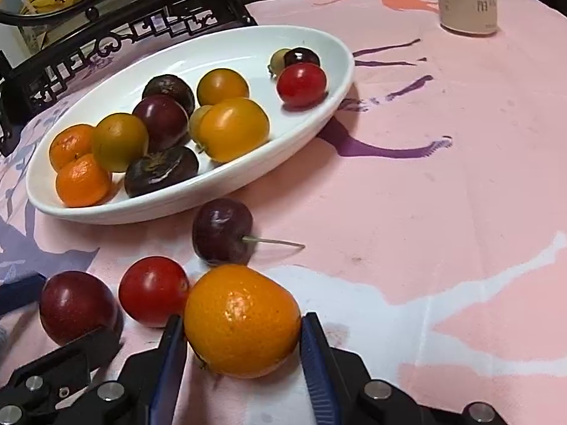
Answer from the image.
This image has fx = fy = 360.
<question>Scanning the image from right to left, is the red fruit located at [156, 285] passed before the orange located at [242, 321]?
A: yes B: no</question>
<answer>B</answer>
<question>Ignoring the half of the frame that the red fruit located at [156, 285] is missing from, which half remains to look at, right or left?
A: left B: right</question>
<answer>A</answer>
